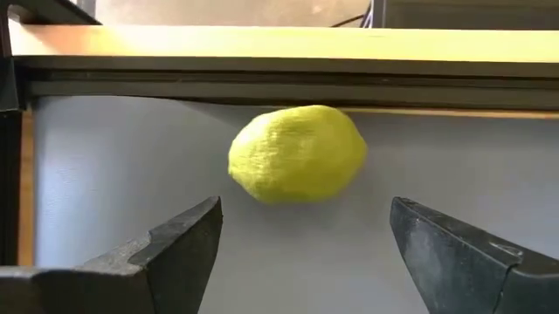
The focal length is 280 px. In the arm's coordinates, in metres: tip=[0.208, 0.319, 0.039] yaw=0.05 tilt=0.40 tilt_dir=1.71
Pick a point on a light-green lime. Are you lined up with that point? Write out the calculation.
Light-green lime: at (298, 152)
Where the gripper would land: (306, 206)
Error right in the image ≈ -0.004 m
Error up in the image ≈ 0.023 m
Image right, in the arm's axes = (cos(yaw), sin(yaw)) = (cos(0.05), sin(0.05)) = (0.999, 0.050)
Image up, in the arm's axes = (-sin(yaw), cos(yaw)) = (-0.050, 0.999)
Move = error right × image right + error up × image up = -0.004 × (0.999, 0.050) + 0.023 × (-0.050, 0.999) = (-0.005, 0.023) m
New position = tip + move = (0.208, 0.319) + (-0.005, 0.023) = (0.203, 0.342) m
Length of the move = √((-0.005)² + 0.023²) = 0.024 m
Lined up (within 0.02 m)? 0.024 ≥ 0.02, so no
